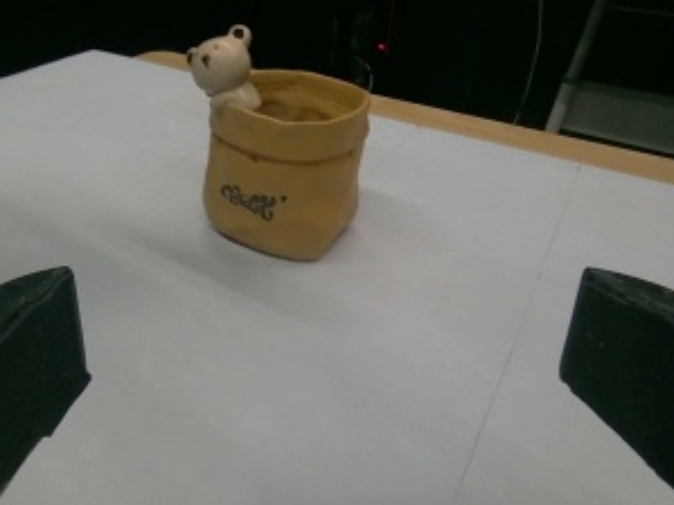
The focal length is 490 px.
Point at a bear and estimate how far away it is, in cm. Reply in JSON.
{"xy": [219, 61], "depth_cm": 21.4}
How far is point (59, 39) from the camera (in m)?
1.26
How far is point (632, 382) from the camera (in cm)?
7.6
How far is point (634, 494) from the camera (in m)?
0.16
